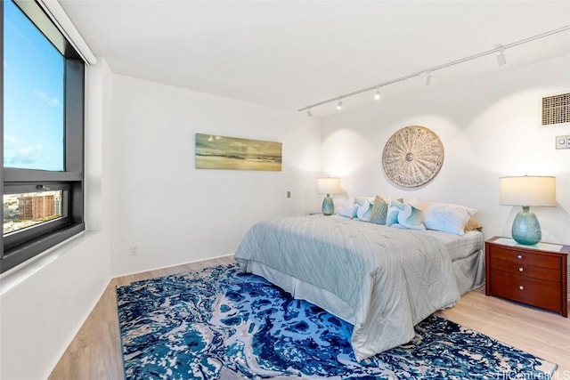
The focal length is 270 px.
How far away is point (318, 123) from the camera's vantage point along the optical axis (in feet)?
17.5

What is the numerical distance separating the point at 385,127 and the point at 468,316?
9.06 ft

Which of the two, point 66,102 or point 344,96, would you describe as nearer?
point 66,102

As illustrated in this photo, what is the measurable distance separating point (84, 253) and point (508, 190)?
3.89m

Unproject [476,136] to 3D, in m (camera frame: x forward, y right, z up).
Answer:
(3.26, 2.28, 0.64)

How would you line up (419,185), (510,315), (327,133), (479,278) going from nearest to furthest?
1. (510,315)
2. (479,278)
3. (419,185)
4. (327,133)

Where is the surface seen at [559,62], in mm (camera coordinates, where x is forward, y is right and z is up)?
(2701, 2709, 1256)

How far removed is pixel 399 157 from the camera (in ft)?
13.0

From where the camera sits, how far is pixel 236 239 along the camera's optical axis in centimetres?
425

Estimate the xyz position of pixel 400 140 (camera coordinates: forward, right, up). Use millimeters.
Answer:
(3971, 1672, 723)

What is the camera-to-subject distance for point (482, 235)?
3.13 m

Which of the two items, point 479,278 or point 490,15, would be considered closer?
point 490,15

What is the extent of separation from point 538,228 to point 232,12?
10.9ft

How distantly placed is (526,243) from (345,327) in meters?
1.99

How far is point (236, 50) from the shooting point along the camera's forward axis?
8.46 ft

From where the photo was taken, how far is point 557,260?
7.77ft

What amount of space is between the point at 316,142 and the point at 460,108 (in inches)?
97.5

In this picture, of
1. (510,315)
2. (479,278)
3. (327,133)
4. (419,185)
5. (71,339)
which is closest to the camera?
(71,339)

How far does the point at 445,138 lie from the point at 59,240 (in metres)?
4.18

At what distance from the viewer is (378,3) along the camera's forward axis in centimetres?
190

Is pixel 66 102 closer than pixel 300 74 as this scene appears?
Yes

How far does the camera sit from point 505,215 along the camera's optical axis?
3051 mm

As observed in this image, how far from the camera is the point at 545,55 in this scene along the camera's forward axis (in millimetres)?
2695
